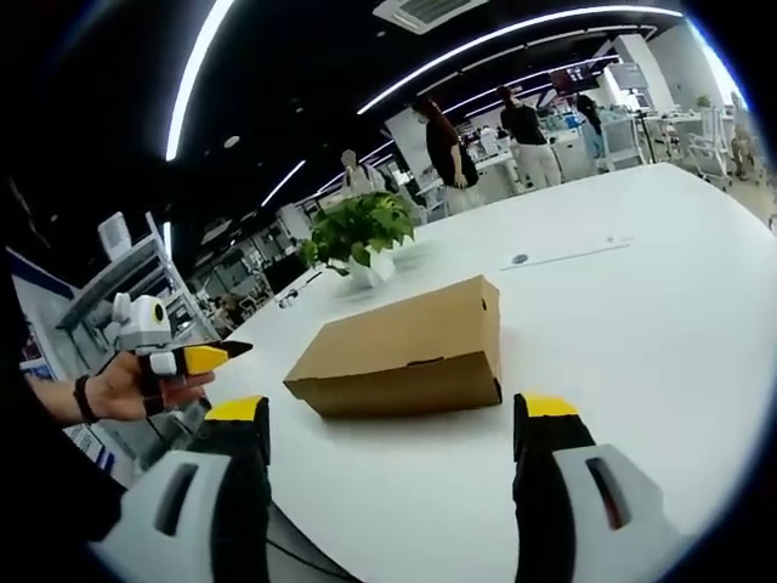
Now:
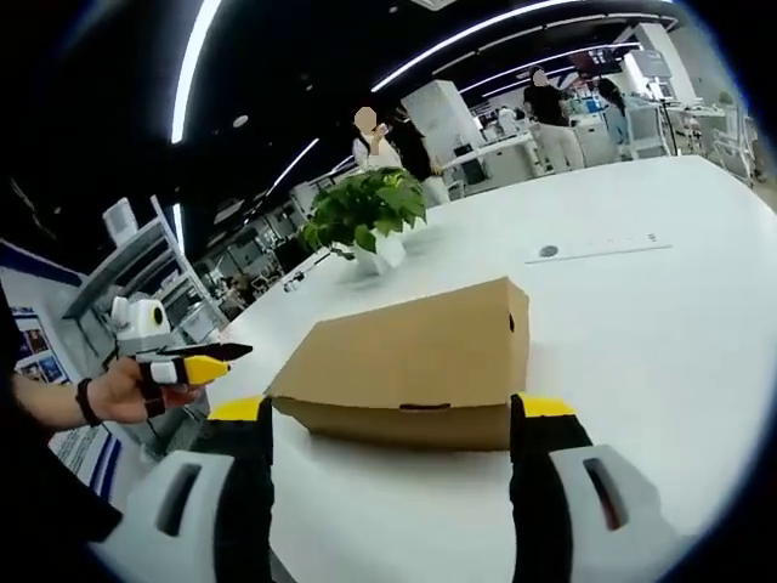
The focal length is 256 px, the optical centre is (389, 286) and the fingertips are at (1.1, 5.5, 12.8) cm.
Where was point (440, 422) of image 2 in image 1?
[437, 378]
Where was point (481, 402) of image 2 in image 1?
[466, 353]
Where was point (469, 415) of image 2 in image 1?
[460, 370]
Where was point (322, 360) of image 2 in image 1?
[336, 348]
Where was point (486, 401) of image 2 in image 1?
[470, 352]
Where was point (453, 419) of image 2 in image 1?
[447, 375]
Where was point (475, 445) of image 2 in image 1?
[467, 402]
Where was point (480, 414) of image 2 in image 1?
[467, 365]
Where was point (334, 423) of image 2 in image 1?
[348, 397]
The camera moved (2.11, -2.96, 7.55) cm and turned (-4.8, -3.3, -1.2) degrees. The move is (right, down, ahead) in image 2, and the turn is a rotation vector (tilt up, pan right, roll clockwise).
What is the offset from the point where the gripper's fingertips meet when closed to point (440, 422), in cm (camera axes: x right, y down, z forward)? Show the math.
In image 1: (437, 378)
Lens distortion: too large to triangulate
Depth: about 16.8 cm
Right of the camera: about 3.7 cm
Down from the camera: about 10.0 cm
Offset = (right, down, depth) - fingertips = (3.7, 10.0, 16.8) - (1.1, 5.5, 12.8) = (2.6, 4.5, 4.0) cm
Between the fingers? no
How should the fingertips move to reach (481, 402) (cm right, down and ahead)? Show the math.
In image 1: (466, 353)
Lens distortion: too large to triangulate
Depth: about 14.2 cm
Right of the camera: about 5.8 cm
Down from the camera: about 7.3 cm
Offset = (right, down, depth) - fingertips = (5.8, 7.3, 14.2) - (1.1, 5.5, 12.8) = (4.7, 1.8, 1.4) cm
Between the fingers? maybe
